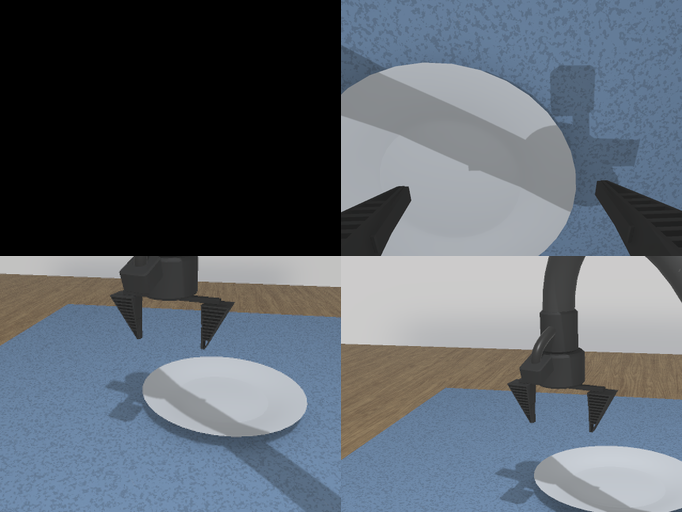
Would you say the plate @ column 457, row 161 sits under 16 centimeters away from the camera? Yes or no?

No.

Would you say the spot at pixel column 421, row 22 sits under 30 centimeters away from the camera? Yes or no?

Yes.

Would you say the spot at pixel column 519, row 121 sits under 8.7 centimeters away from the camera? Yes or no?

No.

Would you say the spot at pixel column 666, row 0 sits under 9.3 centimeters away from the camera? Yes or no?

No.

Would you say the spot at pixel column 396, row 95 sits under 10 centimeters away from the camera? Yes or no?

No.

What's the distance to the spot at pixel column 613, row 111 from the camera position?

~21.8 centimeters.

Need to know if the spot at pixel column 489, row 203 is further from the camera than the spot at pixel column 602, row 108. Yes or no?

Yes.

